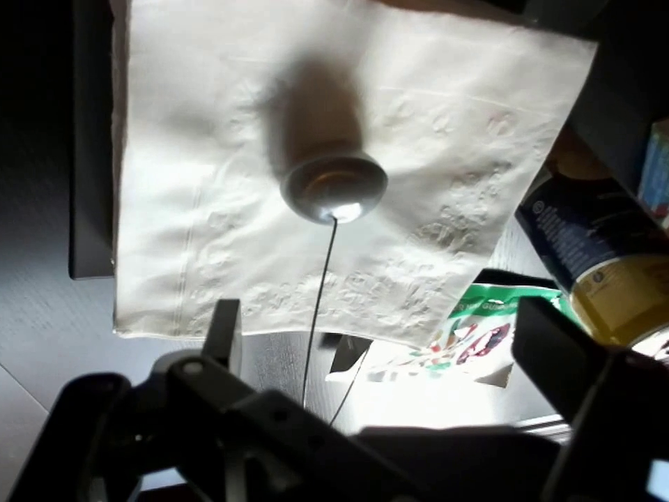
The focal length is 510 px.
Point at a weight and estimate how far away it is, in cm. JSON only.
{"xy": [334, 191], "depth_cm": 19.0}
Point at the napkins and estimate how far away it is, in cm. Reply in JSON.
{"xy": [254, 272], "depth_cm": 23.5}
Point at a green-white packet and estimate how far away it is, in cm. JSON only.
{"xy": [482, 328], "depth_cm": 44.8}
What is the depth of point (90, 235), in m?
0.275
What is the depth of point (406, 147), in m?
0.199
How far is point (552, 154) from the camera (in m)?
0.297
